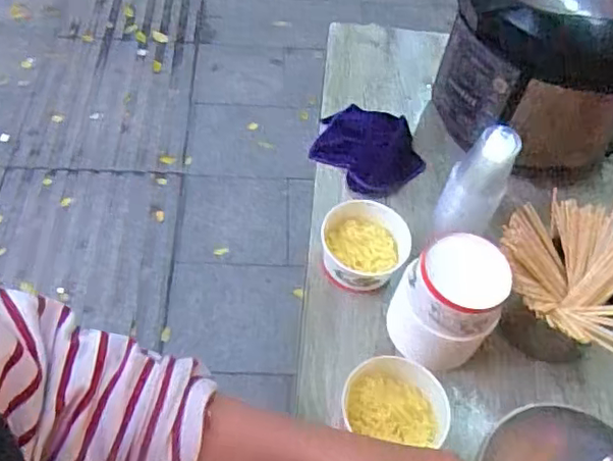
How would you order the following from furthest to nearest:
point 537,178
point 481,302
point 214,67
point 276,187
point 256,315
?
1. point 214,67
2. point 276,187
3. point 256,315
4. point 537,178
5. point 481,302

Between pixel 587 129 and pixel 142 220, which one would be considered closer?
pixel 587 129

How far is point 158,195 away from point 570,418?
4.664ft

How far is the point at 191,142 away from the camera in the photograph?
6.452 feet

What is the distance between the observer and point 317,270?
876mm

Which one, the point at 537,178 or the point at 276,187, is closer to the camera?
the point at 537,178

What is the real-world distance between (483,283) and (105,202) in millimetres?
1424

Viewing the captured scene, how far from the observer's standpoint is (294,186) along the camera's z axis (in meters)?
1.876

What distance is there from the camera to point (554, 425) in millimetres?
640

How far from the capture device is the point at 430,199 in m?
0.882

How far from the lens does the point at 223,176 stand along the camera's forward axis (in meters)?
1.896

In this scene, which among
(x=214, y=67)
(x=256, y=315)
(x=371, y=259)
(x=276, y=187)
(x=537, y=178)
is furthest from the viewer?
(x=214, y=67)

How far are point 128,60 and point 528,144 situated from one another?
176.7 cm

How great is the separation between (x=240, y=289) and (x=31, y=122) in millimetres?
997

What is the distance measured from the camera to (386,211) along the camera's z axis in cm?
80.2

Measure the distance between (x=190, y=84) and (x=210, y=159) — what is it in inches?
15.09

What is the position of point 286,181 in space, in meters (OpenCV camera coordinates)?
(-0.062, -0.153, 1.901)

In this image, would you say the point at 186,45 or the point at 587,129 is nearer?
the point at 587,129

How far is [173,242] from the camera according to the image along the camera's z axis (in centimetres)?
177.3

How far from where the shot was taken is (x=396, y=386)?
67.7 cm

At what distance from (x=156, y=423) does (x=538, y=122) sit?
647 millimetres

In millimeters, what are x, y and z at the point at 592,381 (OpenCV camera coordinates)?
(326, 172, 734)

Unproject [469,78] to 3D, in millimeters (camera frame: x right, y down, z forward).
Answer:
(221, -207, 842)
